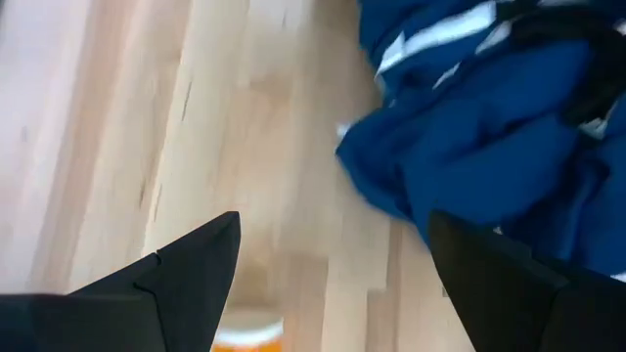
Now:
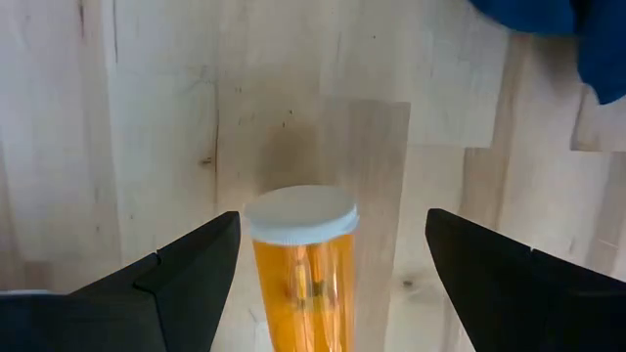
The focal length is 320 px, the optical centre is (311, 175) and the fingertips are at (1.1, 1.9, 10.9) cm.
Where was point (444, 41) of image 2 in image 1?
[350, 219]
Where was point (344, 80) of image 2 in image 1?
[289, 238]
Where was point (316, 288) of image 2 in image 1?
out of view
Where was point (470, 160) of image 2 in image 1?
[372, 298]
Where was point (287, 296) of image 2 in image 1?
out of view
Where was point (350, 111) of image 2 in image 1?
[290, 259]
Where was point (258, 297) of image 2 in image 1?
out of view
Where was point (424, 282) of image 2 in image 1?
out of view
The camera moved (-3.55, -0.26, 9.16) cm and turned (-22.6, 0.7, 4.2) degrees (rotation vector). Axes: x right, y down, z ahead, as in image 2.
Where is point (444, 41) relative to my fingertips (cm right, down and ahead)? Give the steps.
Match in image 1: (350, 219)
Lens distortion: small
Without the rotation = (350, 219) rotated by (22.6, -0.7, -4.2) degrees = (345, 88)
Parallax in x = 345 - 444 = -99 px
Pixels from centre = 345 - 311 = 34 px
Depth = (focal length × move right - pixels from centre × move ahead) / parallax = (320 × (-3.55) - 34 × 9.16) / (-99) = (-1136 - 311.44) / (-99) = -1447.44 / (-99) = 14.6 cm
Right of the camera ≈ 6.2 cm
Down from the camera ≈ -6.2 cm
From the fingertips = (right, down, depth) - fingertips = (6.2, -6.2, 14.6) - (1.1, 1.9, 10.9) = (5.1, -8.1, 3.7) cm
Would closing now pinch that exact spot? no
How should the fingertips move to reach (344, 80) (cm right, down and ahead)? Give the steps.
Match in image 1: (289, 238)
Lens distortion: small
Without the rotation = (289, 238) rotated by (22.6, -0.7, -4.2) degrees = (285, 112)
Parallax in x = 285 - 344 = -59 px
Pixels from centre = 285 - 311 = -26 px
Depth = (focal length × move right - pixels from centre × move ahead) / parallax = (320 × (-3.55) - (-26) × 9.16) / (-59) = (-1136 - (-238.16)) / (-59) = -897.84 / (-59) = 15.2 cm
Right of the camera = (x - centre x) × depth / focal length = (344 - 311) × 15.2 / 320 = 1.6 cm
Down from the camera = (y - centre y) × depth / focal length = (80 - 175) × 15.2 / 320 = -4.5 cm
From the fingertips = (right, down, depth) - fingertips = (1.6, -4.5, 15.2) - (1.1, 1.9, 10.9) = (0.5, -6.4, 4.3) cm
Would closing now pinch that exact spot? no
